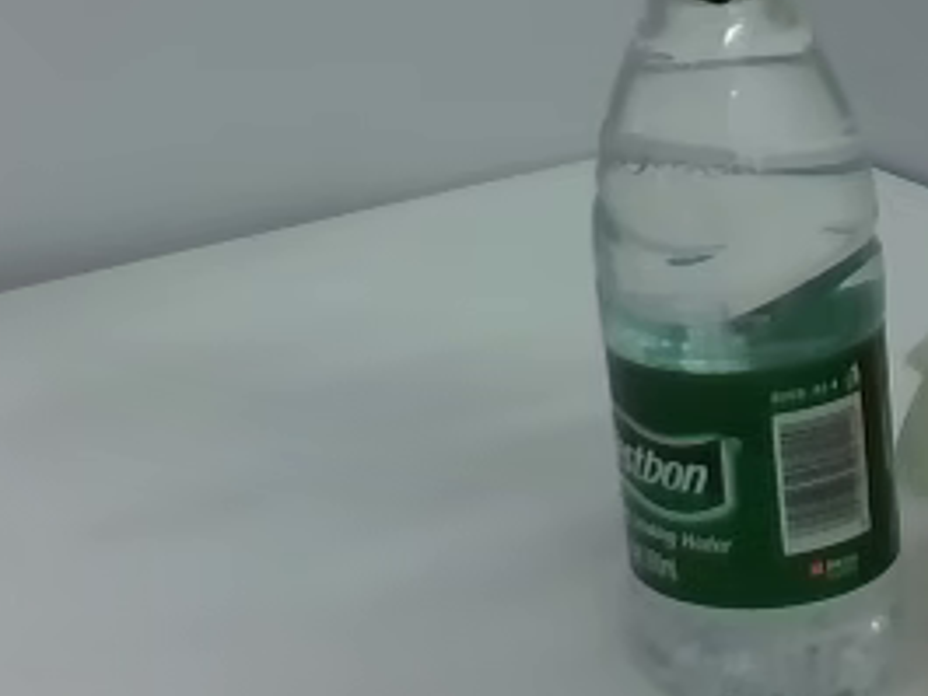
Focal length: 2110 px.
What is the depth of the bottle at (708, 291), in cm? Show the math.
Actual span ≈ 5.7 cm
Edges: (600, 300), (879, 278)
Span in pixels = √((879 − 600)² + (300 − 278)²) = 280 px
Depth = focal length × actual span ÷ span in pixels = 2110 × 5.7 ÷ 280 = 43.0 cm
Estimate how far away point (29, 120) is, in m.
0.801
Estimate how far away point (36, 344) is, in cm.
73.7
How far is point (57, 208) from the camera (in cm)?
81.4
